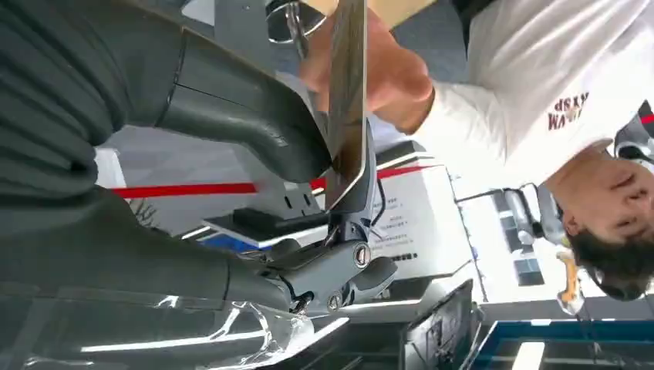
Work out how far pixel (606, 33) is from the camera's viewpoint. I need it in millimeters. Digits only.
563
i need the depth for pixel (540, 236)
I need it in millimeters. Digits only.
1656
what depth is pixel (600, 33) at
I need it in millimeters. Digits only.
564
Judging from the image, how far is pixel (606, 33) from pixel (560, 238), in millimeters? Digits only.
1211
between pixel (560, 238) and pixel (284, 71) which is further from camera
pixel (284, 71)
